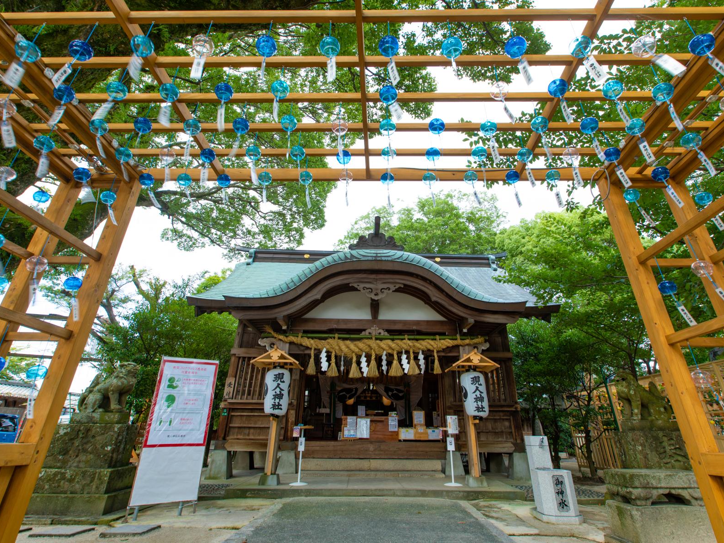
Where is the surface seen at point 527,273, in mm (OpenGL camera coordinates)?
(3544, -47, -7530)

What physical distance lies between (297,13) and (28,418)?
324 cm

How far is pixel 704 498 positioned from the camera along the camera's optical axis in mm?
2218

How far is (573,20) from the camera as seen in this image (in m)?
2.40

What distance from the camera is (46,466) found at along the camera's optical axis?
17.2ft

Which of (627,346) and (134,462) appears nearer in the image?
(134,462)

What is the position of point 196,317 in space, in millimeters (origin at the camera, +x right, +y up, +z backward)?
(-4477, -1243, -9866)

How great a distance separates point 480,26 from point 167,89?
4.65 meters

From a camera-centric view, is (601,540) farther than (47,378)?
Yes

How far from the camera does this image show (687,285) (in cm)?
461

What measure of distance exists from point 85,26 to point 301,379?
7.56 meters

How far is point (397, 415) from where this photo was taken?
35.6 feet

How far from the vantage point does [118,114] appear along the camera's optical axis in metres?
6.25

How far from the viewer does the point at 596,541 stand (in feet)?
13.3

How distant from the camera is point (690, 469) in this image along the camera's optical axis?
3725 mm

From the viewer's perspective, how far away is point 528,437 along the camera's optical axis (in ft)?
20.5

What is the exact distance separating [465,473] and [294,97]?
8673mm

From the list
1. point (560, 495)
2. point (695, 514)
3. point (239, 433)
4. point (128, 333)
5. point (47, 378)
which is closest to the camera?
point (47, 378)

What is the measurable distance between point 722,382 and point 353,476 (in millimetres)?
6792

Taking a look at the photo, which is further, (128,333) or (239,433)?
(128,333)

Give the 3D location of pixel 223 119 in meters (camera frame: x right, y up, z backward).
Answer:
(-1.03, 1.13, -2.70)

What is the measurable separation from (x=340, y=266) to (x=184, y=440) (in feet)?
13.3

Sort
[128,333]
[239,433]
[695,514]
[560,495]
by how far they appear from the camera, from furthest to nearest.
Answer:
1. [128,333]
2. [239,433]
3. [560,495]
4. [695,514]
